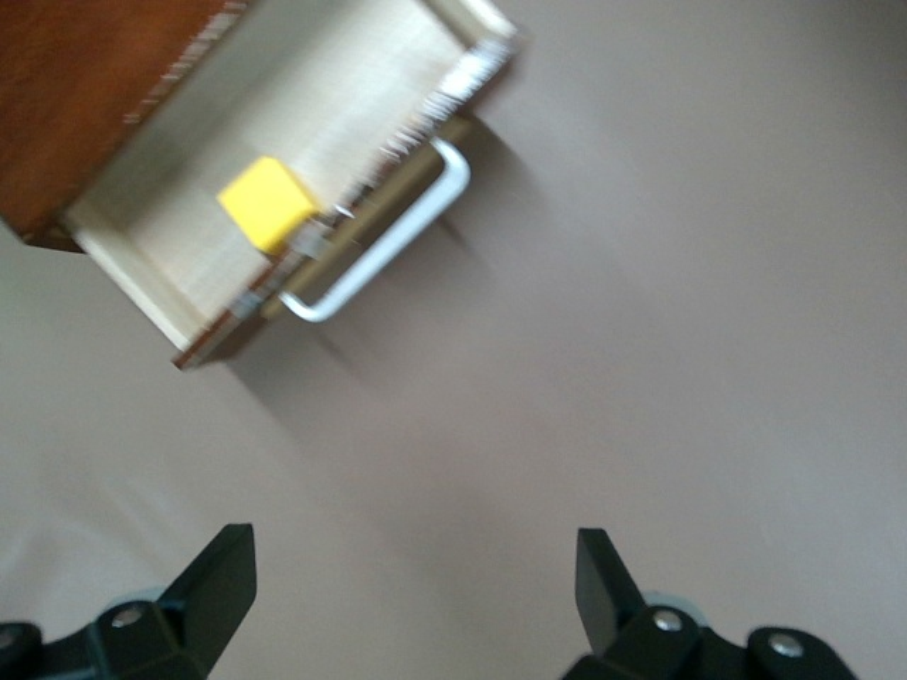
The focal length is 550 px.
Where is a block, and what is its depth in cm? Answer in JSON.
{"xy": [267, 204], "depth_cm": 38.7}
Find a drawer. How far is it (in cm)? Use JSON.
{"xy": [326, 128], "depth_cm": 42.3}
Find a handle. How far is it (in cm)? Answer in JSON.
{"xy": [383, 255], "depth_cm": 39.1}
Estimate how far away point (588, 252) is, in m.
0.529
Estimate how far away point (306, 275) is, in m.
0.398
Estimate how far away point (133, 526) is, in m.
0.598
